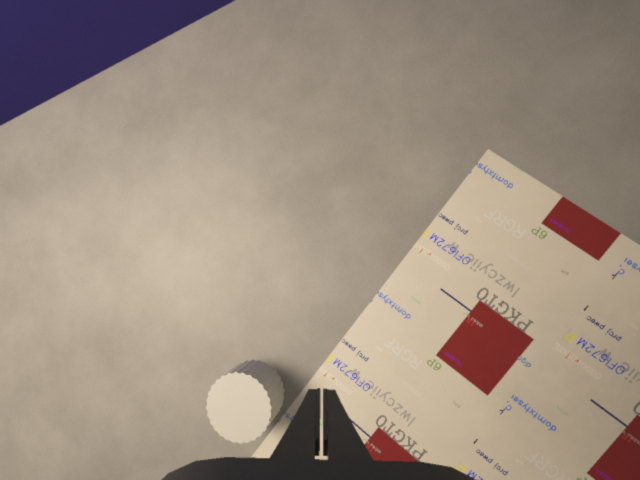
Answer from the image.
Question: how far should the hand go to the side and up or down to be in front of point (473, 101)
Reply in plain English.
Answer: About 9.6 centimetres right and 13.4 centimetres up.

Question: I need to center on the sheet of paper at pixel (498, 342). Shift left or right? Reply in plain English.
Answer: Pretty sure it's right.

Question: Please report the left/right offset of the cap at pixel (245, 401) from the gripper. Reply in plain English.
Answer: Looks like 4.6 centimetres left.

Question: In tool terms, how much left/right and up/down until the tool tip points at point (481, 0)? Reply in plain English.
Answer: It needs 10.2 centimetres right and 19.9 centimetres up.

Question: How far left or right of the fingertips is point (424, 178)? Reply in plain English.
Answer: Around 6.6 centimetres right.

Question: Given the gripper's current pointing direction, how far ahead of the fingertips is the cap at pixel (245, 401)? Reply in plain English.
Answer: It's 8.0 centimetres.

Question: Report the distance point (481, 0) lies ahead of the fingertips along the gripper's heading. Reply in plain English.
Answer: Something like 11.8 centimetres.

